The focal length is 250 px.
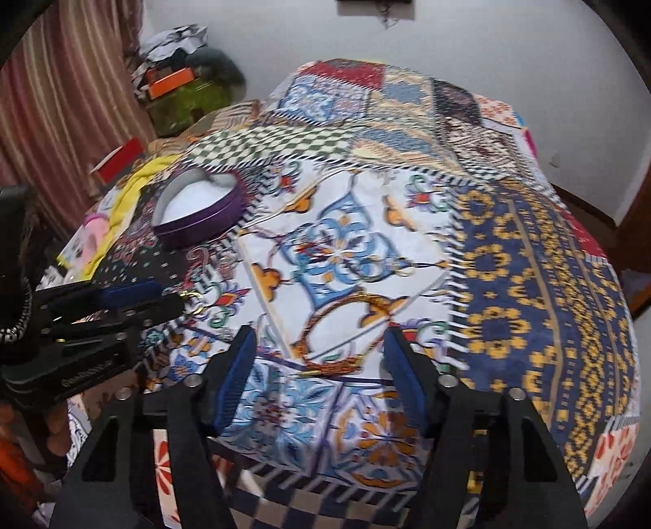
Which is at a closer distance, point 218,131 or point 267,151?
point 267,151

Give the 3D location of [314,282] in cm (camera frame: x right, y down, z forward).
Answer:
(-0.2, 1.0, 19.3)

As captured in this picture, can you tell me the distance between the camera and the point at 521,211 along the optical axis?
0.172 meters

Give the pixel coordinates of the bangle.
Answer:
(346,326)

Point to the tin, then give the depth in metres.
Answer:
(199,212), 0.207 metres

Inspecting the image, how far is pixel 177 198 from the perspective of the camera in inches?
9.71

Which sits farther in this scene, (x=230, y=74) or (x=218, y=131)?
(x=230, y=74)

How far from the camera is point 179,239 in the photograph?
0.218 m

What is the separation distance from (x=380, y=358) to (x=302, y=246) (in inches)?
4.57

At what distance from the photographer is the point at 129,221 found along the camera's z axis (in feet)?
1.039

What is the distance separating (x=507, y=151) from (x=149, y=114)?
76.94 inches

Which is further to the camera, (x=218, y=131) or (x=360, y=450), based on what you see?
(x=218, y=131)

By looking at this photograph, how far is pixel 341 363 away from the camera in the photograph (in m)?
0.152

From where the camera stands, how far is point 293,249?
0.709 ft

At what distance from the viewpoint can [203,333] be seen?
0.169 metres

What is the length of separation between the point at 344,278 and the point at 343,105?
537 millimetres

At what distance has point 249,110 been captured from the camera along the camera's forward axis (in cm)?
89.3

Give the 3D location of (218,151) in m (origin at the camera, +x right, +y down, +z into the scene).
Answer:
(-0.146, -0.174, 0.325)

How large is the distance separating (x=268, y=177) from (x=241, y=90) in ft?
5.594

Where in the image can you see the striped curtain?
(61,102)
